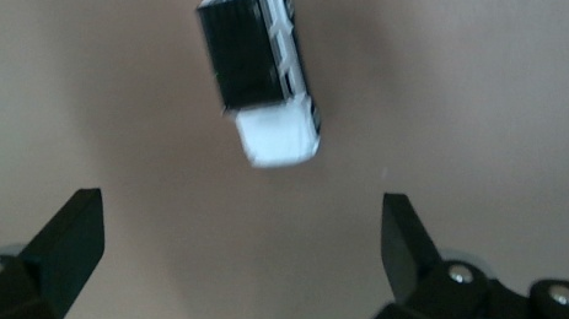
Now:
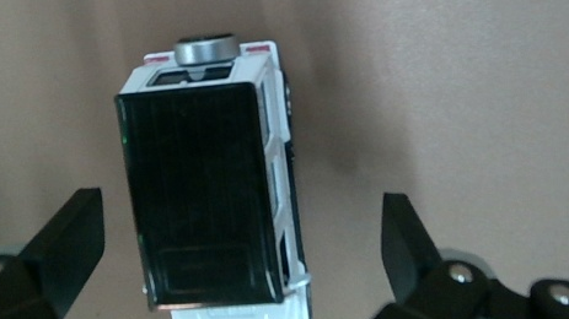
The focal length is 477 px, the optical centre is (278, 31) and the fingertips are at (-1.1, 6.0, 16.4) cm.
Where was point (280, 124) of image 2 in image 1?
[281, 16]
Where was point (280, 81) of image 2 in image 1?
out of view
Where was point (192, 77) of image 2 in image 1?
out of view
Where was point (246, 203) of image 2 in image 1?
[262, 51]
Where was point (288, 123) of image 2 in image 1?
[289, 18]
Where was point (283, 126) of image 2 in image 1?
[283, 18]
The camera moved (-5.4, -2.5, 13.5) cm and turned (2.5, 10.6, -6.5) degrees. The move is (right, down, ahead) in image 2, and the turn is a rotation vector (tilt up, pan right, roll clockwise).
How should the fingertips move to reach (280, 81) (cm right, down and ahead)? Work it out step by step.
In image 1: out of view, so can't triangulate
Depth ≈ 17.5 cm
Right of the camera = (x - centre x) × depth / focal length = (280 - 278) × 17.5 / 477 = 0.1 cm
Down from the camera = (y - centre y) × depth / focal length = (81 - 31) × 17.5 / 477 = 1.8 cm
Offset = (right, down, depth) - fingertips = (0.1, 1.8, 17.5) - (-1.1, 6.0, 16.4) = (1.2, -4.2, 1.1) cm
Would the fingertips close on that exact spot? no
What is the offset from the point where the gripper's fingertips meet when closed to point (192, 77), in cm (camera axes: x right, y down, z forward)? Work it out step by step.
In image 1: out of view, so can't triangulate
Depth ≈ 14.5 cm
Right of the camera = (x - centre x) × depth / focal length = (192 - 278) × 14.5 / 477 = -2.6 cm
Down from the camera = (y - centre y) × depth / focal length = (77 - 31) × 14.5 / 477 = 1.4 cm
Offset = (right, down, depth) - fingertips = (-2.6, 1.4, 14.5) - (-1.1, 6.0, 16.4) = (-1.5, -4.6, -1.9) cm
Would the fingertips close on that exact spot? no
